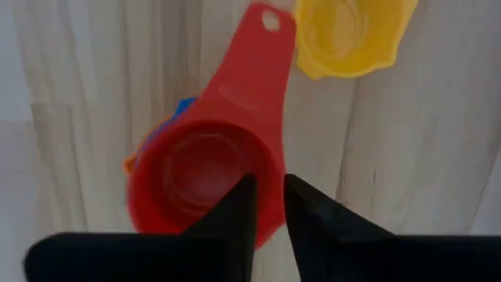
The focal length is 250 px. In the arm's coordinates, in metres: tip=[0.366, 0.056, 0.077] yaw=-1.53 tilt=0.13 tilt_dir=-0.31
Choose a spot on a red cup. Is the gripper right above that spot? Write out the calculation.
Red cup: pixel (205, 168)
Going straight down, the gripper lands at: (260, 142)
Error right in the picture ~ -0.034 m
Error up in the picture ~ -0.001 m
Picture right, in the arm's axes = (cos(yaw), sin(yaw)) = (cos(-1.53), sin(-1.53)) = (0.041, -0.999)
Picture up, in the arm's axes = (-sin(yaw), cos(yaw)) = (0.999, 0.041)
Move = error right * picture right + error up * picture up = -0.034 * (0.041, -0.999) + (-0.001) * (0.999, 0.041) = (-0.002, 0.034) m
Target = tip + move = (0.366, 0.056) + (-0.002, 0.034) = (0.364, 0.090) m
Length of the move = sqrt((-0.002)**2 + 0.034**2) = 0.034 m
Lined up (within 0.02 m)? 0.034 >= 0.02, so no
